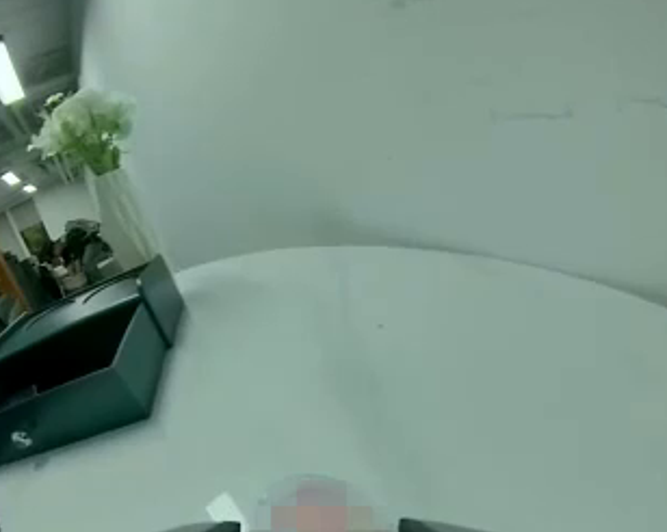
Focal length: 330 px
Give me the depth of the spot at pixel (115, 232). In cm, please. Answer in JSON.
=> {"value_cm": 41.7}
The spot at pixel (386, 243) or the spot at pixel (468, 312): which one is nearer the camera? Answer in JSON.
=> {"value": "spot at pixel (468, 312)"}
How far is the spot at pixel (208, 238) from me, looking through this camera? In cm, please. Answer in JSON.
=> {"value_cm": 121.1}
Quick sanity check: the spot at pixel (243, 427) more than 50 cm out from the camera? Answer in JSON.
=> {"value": false}
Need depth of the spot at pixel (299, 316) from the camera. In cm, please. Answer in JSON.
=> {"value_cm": 34.5}
